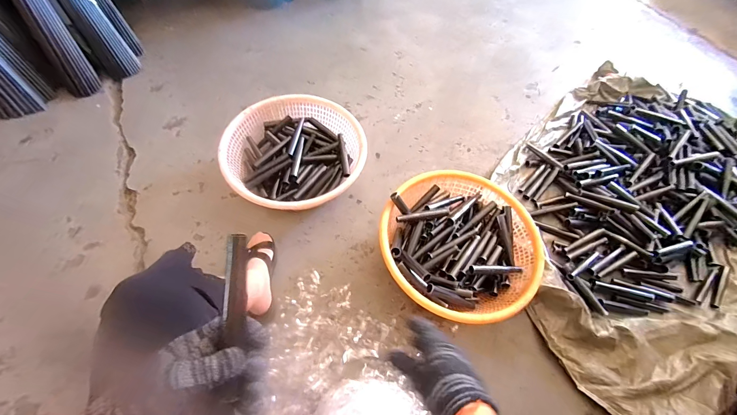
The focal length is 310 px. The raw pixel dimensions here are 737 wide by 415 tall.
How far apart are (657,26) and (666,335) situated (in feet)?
5.237

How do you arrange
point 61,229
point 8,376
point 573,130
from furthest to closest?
point 573,130 > point 61,229 > point 8,376

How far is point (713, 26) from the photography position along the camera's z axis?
5.294 ft

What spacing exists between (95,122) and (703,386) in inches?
72.85

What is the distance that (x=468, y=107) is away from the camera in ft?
3.960

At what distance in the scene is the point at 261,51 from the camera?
1.205 m

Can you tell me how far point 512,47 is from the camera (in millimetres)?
1415

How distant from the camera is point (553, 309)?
0.823 m

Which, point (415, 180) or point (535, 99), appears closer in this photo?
point (415, 180)

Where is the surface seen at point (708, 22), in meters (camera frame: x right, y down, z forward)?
(1.784, -0.972, 1.636)

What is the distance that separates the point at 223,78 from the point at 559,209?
3.998 feet

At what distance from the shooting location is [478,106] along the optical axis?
121.3 cm

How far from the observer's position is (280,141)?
37.85 inches

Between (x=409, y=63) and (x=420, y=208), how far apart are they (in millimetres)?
718

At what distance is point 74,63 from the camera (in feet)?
3.445

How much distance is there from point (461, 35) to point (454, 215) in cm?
101.4

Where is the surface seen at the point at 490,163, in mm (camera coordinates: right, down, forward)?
(415, -149, 1056)

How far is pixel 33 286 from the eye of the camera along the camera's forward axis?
0.762 meters

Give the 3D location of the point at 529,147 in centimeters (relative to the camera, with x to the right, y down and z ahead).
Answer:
(55.7, -20.7, 108.2)

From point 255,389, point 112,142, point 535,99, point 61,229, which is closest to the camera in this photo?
point 255,389

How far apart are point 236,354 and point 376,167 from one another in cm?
82.0

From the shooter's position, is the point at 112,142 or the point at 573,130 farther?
the point at 573,130

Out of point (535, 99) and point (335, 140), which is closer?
point (335, 140)
